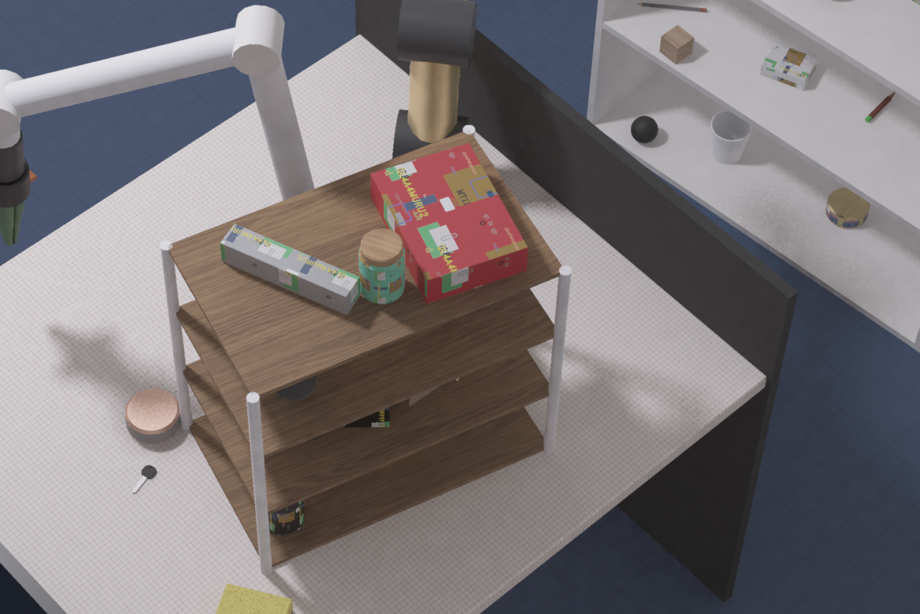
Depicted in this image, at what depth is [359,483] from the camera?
380.3cm

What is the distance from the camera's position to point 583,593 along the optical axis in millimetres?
4510

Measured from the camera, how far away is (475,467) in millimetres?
3825

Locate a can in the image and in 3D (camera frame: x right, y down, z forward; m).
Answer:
(152, 416), at (-0.473, 0.169, 3.835)

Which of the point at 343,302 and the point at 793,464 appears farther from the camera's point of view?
the point at 793,464

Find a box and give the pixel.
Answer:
(290, 269)

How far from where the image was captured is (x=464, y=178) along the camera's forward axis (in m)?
3.52

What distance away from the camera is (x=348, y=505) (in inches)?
148.78

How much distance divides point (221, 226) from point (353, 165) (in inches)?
27.24

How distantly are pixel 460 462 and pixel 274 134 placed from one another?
0.60 metres

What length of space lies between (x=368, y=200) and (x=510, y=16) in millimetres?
1872

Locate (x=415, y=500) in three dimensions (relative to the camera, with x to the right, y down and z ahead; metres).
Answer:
(-0.067, 0.294, 3.786)

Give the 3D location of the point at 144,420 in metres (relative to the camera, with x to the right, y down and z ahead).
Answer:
(-0.486, 0.175, 3.830)

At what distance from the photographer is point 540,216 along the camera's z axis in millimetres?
4133

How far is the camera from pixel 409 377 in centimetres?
356.1

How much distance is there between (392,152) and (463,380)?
491mm

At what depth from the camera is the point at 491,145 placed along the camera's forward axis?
422.3 cm

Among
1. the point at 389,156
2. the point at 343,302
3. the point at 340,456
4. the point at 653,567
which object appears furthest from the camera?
the point at 653,567
